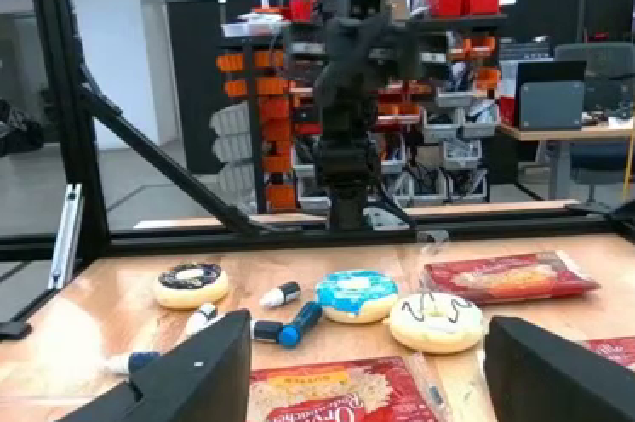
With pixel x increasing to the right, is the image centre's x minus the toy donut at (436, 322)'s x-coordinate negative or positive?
negative

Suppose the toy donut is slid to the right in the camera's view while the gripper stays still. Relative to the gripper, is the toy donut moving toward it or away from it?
away from it

